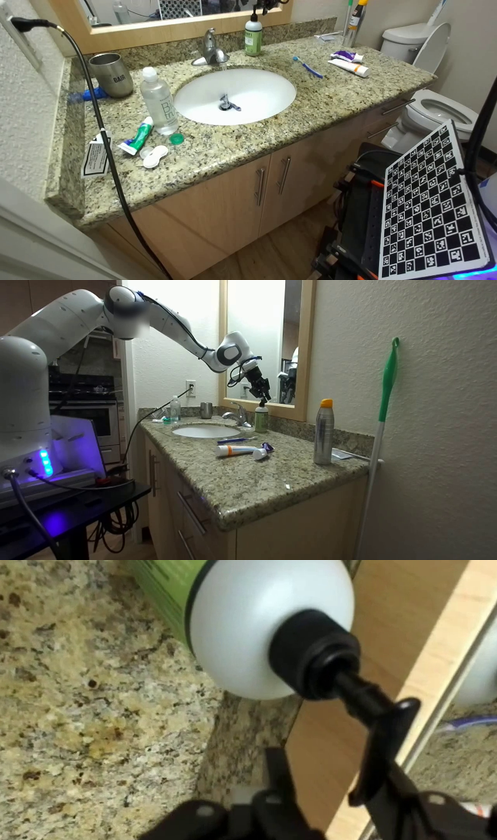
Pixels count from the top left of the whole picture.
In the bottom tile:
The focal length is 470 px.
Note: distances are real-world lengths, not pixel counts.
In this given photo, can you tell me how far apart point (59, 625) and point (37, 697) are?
1.86 inches

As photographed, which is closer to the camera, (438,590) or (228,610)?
(228,610)

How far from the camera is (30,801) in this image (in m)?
0.31

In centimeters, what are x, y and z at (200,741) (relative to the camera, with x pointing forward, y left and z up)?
(35.1, 3.6, -3.2)

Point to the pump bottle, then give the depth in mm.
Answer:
(265, 612), 158 mm

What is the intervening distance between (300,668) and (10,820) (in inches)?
10.23

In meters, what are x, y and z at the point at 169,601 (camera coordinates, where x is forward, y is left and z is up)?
(0.191, 0.032, 0.040)

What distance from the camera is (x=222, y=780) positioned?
0.34 m

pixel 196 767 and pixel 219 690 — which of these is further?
pixel 196 767

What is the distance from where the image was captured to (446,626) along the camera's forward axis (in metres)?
0.19

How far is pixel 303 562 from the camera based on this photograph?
0.16m

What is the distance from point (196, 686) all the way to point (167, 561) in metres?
0.14

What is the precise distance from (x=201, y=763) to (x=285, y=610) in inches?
8.92

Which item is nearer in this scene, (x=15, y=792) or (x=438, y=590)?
(x=438, y=590)

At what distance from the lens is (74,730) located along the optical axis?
0.977ft

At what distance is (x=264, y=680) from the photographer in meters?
0.17

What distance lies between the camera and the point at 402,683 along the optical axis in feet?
0.66

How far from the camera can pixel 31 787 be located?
1.005ft

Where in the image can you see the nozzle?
(388, 742)
